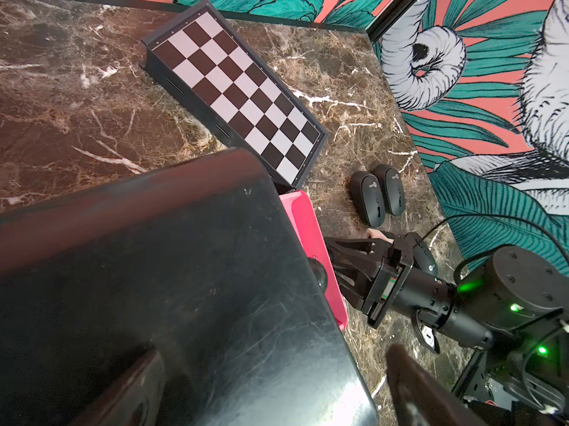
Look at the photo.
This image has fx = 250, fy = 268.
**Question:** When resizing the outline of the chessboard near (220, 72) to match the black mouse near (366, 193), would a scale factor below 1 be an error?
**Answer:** no

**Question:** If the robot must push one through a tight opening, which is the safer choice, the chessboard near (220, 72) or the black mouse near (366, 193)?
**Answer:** the black mouse

